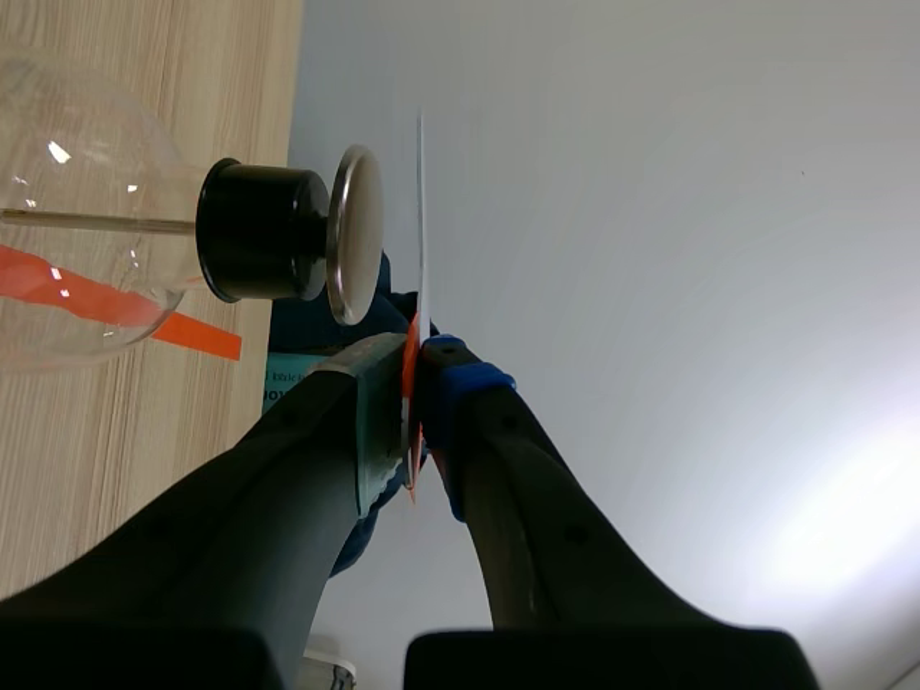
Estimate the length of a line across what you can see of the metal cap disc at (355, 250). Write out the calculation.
True span ~ 4.7 cm
Edges: (355, 145), (355, 324)
Span in pixels = 324 - 145 = 179 px
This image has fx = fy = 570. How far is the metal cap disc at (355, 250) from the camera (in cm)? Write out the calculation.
Depth = focal length * true span / span in pixels = 570 * 4.7 / 179 = 15.0 cm
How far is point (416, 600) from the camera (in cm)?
170.5
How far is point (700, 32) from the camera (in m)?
0.839
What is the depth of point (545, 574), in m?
0.061
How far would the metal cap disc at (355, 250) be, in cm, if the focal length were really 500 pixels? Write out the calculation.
Depth = focal length * true span / span in pixels = 500 * 4.7 / 179 = 13.1 cm
